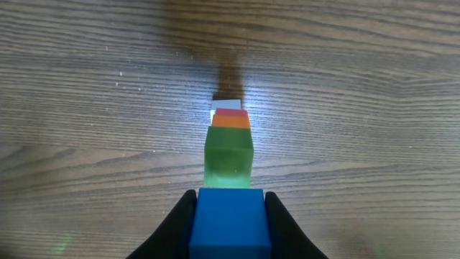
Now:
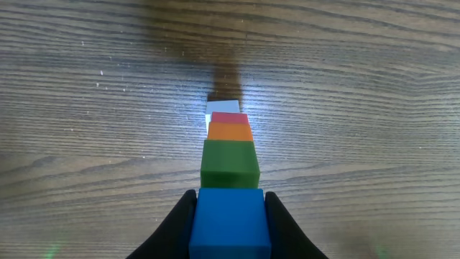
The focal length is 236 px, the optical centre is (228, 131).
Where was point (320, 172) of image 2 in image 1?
[317, 168]
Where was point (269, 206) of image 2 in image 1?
on the gripper
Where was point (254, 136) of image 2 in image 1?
[254, 131]
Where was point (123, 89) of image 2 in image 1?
[139, 88]
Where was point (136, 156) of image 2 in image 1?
[147, 150]
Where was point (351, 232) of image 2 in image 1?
[349, 229]
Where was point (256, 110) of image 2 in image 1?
[256, 109]
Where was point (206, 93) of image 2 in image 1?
[212, 92]
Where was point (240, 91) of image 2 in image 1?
[242, 91]
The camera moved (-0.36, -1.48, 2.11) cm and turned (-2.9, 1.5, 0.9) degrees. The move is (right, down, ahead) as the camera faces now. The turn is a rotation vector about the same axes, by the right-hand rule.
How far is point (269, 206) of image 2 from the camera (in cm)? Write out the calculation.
In image 1: it moves with the camera, so can't triangulate
Depth ≈ 8.6 cm
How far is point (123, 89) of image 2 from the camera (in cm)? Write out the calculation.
In image 1: (139, 88)
Lens distortion: small
With the camera's turn undone = (139, 88) rotated by (2.9, -1.5, -0.9) degrees = (130, 77)
Parallax in y = 77 − 89 = -12 px
Pixels from centre = 77 − 131 = -54 px
Depth = (focal length × move down − pixels from centre × move ahead) / parallax = (236 × (-1.48) − (-54) × 2.11) / (-12) = (-349.28 − (-113.94)) / (-12) = -235.34 / (-12) = 19.6 cm
